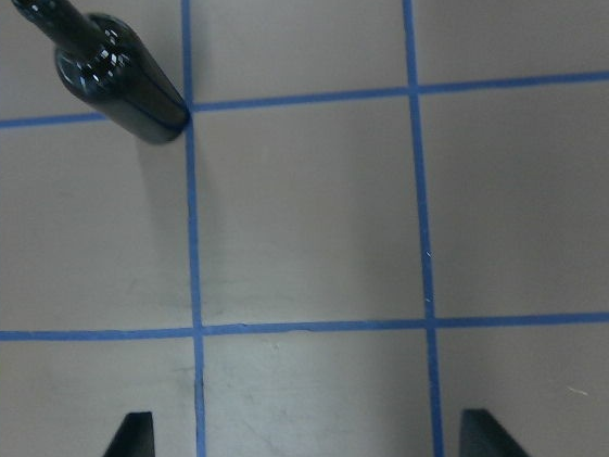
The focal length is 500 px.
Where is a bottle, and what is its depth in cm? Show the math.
Position in the image: (105, 66)
Endpoints: (61, 81), (133, 30)
Size in pixels = √((133 - 61)² + (81 - 30)²) = 88 px
Actual size ≈ 6.7 cm
Depth = focal length × actual size / size in pixels = 500 × 6.7 / 88 = 38.1 cm
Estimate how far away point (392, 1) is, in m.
0.52
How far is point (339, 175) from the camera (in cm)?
52.4
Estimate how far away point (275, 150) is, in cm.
53.0
